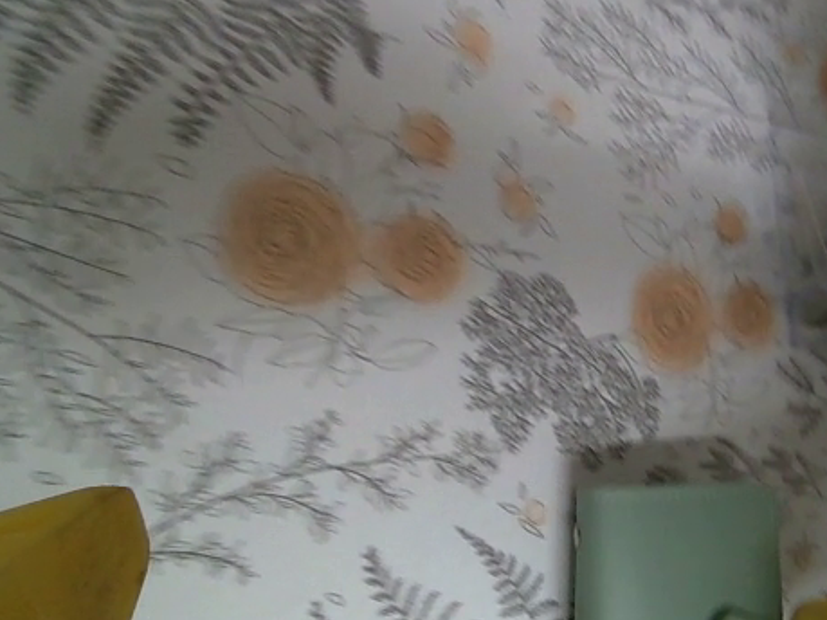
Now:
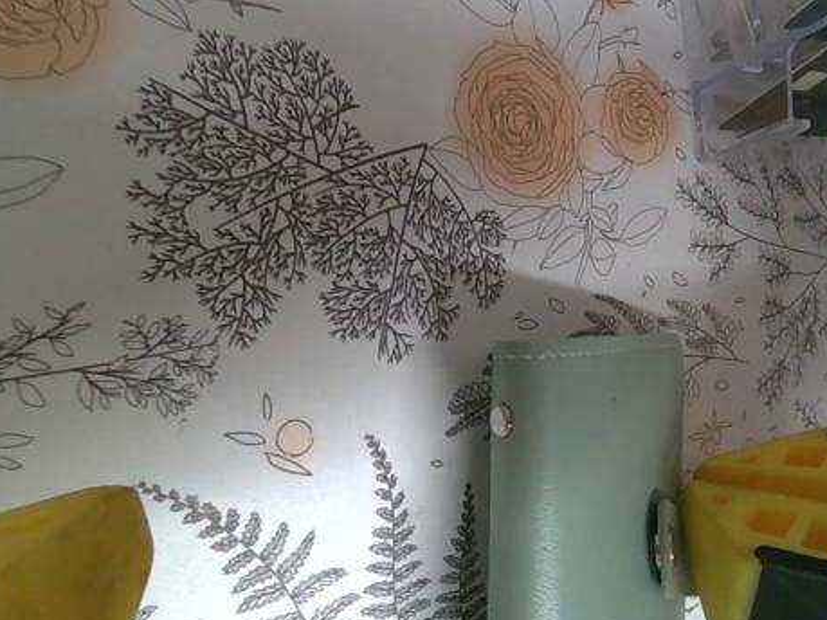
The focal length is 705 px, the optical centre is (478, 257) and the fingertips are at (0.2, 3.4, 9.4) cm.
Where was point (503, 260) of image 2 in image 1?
[658, 411]
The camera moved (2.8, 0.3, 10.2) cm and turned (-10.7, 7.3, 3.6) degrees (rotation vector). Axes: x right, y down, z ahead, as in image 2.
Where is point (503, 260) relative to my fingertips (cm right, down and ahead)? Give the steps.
Match in image 1: (658, 411)
Lens distortion: small
Corrected for the turn = (658, 411) rotated by (10.7, -7.3, -3.6) degrees = (567, 267)
Parallax in x = 567 - 503 = 64 px
Pixels from centre = 567 - 478 = 89 px
Depth = (focal length * move right - pixels from centre * move ahead) / parallax = (705 * 2.8 - 89 * 10.2) / 64 = (1974 - 907.8) / 64 = 1066.2 / 64 = 16.7 cm
Right of the camera = (x - centre x) * depth / focal length = (503 - 478) * 16.7 / 705 = 0.6 cm
Down from the camera = (y - centre y) * depth / focal length = (260 - 257) * 16.7 / 705 = 0.1 cm
From the fingertips = (right, down, depth) - fingertips = (0.6, 0.1, 16.7) - (0.2, 3.4, 9.4) = (0.4, -3.3, 7.3) cm
Would closing now pinch that exact spot? no
